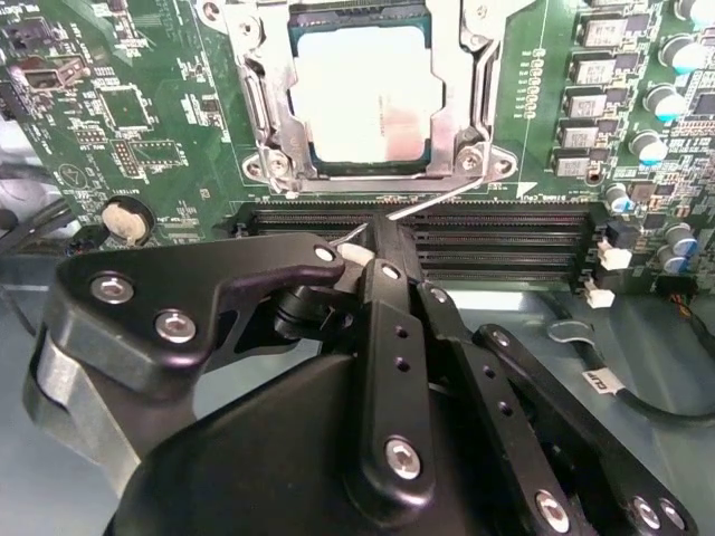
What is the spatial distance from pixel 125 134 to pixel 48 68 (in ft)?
0.107

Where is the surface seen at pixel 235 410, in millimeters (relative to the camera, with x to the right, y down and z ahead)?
(-18, 22, 67)

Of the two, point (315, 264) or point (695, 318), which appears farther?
point (695, 318)

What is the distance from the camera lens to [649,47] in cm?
12.9

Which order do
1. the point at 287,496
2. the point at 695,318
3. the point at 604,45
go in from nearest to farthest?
1. the point at 287,496
2. the point at 604,45
3. the point at 695,318

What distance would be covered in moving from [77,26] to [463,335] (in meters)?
0.162

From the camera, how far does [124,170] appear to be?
0.611 feet

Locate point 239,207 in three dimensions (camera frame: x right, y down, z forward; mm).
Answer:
(-50, -25, 191)

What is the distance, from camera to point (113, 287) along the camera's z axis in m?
0.071

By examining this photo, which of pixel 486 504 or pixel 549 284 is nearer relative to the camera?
pixel 486 504

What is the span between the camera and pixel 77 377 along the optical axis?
0.067 metres

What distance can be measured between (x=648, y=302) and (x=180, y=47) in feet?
0.691

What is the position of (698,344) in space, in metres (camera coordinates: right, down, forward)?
(0.133, 0.031, 0.170)

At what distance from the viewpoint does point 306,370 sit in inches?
3.21

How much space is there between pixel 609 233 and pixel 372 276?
0.097 meters

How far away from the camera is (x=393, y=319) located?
0.314 ft

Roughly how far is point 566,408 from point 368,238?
7.7cm

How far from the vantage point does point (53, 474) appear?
0.508ft

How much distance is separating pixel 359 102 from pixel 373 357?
0.095 metres

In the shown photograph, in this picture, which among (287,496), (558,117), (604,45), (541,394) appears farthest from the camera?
(558,117)

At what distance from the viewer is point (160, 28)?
0.478ft

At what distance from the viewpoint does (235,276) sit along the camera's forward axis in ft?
0.288

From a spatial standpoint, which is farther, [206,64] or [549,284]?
[549,284]
